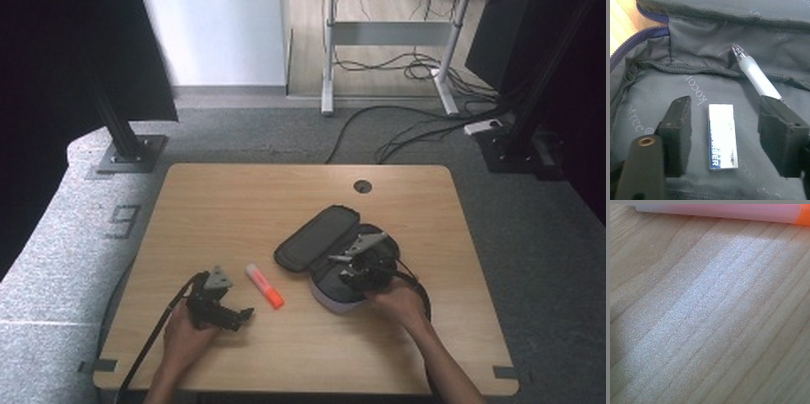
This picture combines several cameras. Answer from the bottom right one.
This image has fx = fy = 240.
For this image, is pixel x=686, y=321 less than 4.5 centimetres away from the camera? Answer yes or no.
No.
Measure pixel x=686, y=321 to pixel x=721, y=265, straight line. (Unit: centimetres)
2.9
Tell me how far into the scene pixel x=649, y=281 sits, measured from the camera. (Unit: centimetres)
10.2
Depth of pixel x=721, y=265 from the viewer? (Unit: centimetres)
10.6
Estimate the distance from the camera to pixel x=734, y=299. (Unit: centimetres)
10.1
Range to pixel x=708, y=268? (Unit: centimetres)
10.5
How long would a straight line from pixel x=649, y=281 to pixel x=734, y=299 be? (Unit: centimetres)
3.7
